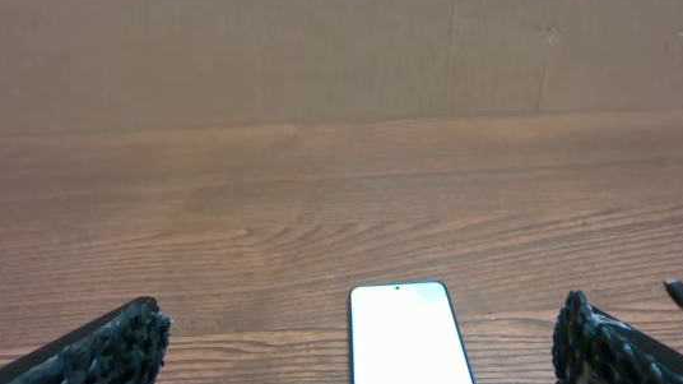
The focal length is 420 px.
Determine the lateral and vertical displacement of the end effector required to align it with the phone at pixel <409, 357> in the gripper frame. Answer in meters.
Right 0.029 meters, down 0.154 meters
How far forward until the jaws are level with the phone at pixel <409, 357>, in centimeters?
11.9 centimeters
